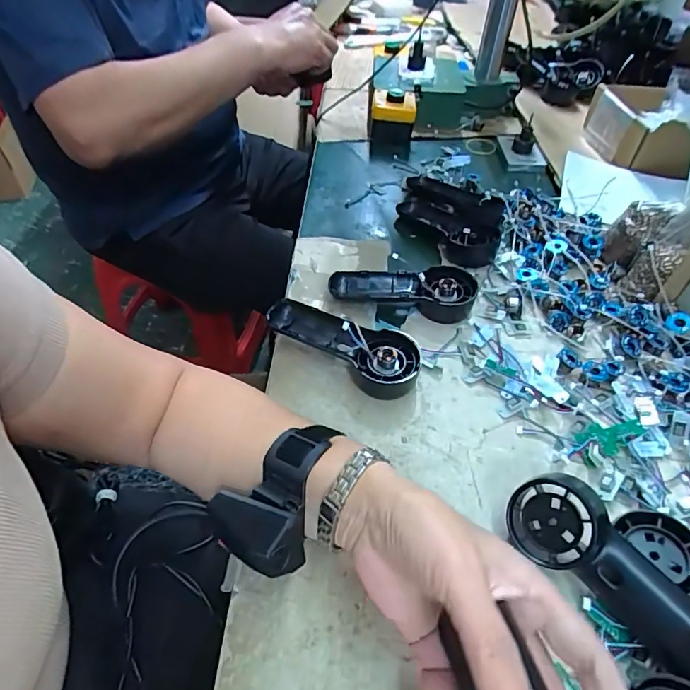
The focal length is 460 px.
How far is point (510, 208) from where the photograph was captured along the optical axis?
59.8 cm

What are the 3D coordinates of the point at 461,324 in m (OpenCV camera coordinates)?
(0.120, -0.021, 0.474)

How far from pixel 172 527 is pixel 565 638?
1.114 ft

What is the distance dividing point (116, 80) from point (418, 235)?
39.9 cm

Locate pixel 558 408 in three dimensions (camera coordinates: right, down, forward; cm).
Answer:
(19.0, 5.7, 41.0)

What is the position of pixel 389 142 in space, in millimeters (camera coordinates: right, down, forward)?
(74, -332, 755)

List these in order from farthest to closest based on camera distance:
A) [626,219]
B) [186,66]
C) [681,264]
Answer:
[186,66], [626,219], [681,264]

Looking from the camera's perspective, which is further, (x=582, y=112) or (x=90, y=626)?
(x=582, y=112)

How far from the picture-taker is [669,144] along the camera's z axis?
0.651m

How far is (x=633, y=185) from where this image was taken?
2.192 ft

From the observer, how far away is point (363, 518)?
26.0 cm

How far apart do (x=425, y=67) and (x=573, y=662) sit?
2.782ft

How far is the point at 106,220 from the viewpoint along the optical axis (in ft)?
2.587

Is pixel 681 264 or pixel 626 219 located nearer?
pixel 681 264

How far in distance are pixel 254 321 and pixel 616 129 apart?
3.138ft

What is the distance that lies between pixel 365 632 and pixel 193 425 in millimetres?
183

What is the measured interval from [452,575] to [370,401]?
0.220 metres

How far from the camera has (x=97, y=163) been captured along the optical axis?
563 mm

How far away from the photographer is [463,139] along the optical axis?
30.43 inches

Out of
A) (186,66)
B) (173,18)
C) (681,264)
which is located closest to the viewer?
(681,264)

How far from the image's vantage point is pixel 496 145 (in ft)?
2.505

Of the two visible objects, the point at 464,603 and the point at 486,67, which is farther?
the point at 486,67

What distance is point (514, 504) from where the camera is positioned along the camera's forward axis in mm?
326
